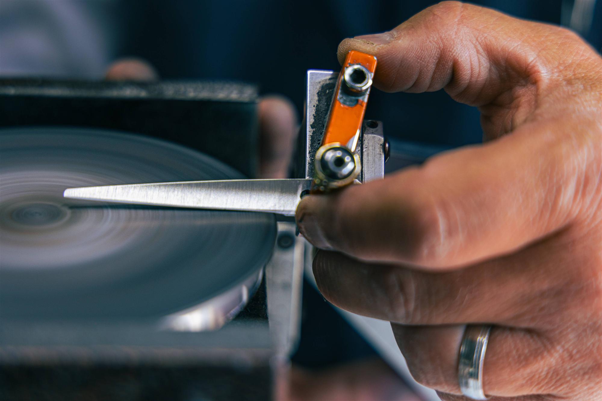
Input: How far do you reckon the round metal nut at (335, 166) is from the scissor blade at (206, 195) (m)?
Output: About 0.046m, straight-line.
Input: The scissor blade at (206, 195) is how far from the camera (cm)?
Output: About 23.8cm from the camera.
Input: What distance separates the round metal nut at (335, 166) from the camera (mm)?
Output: Looks like 213mm.
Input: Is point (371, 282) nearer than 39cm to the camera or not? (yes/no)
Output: Yes.
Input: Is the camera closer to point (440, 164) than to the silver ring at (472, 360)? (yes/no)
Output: Yes.
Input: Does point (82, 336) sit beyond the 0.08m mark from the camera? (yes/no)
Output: Yes.
